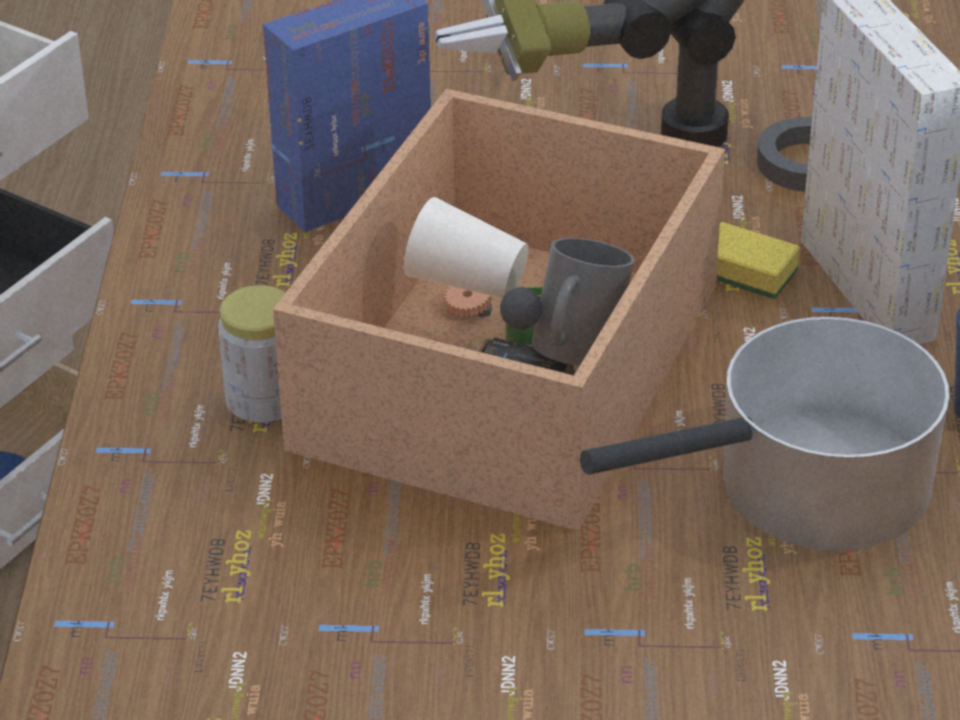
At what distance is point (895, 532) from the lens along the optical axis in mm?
2189

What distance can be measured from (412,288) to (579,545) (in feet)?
1.366

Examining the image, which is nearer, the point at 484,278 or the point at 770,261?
the point at 484,278

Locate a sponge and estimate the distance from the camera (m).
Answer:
(755, 261), 2.472 m

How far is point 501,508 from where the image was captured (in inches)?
87.72

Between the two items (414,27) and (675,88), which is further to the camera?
(675,88)

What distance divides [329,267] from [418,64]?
0.364m

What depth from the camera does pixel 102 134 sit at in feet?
13.934

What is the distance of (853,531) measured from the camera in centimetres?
216.8

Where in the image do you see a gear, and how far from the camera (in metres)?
(465,301), 2.443 metres

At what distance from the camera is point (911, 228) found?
231.3 cm

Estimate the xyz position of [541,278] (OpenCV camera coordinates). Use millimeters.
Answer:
(64, -85, 2501)

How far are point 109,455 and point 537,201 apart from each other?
0.528 meters

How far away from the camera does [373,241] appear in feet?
7.719

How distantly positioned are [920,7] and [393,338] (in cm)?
106.5

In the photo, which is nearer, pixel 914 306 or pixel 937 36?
pixel 914 306

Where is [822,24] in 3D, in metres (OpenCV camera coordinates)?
(0.338, -0.331, 2.382)

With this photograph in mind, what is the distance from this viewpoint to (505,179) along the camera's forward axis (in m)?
2.502

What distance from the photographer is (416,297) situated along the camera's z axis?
8.129 ft
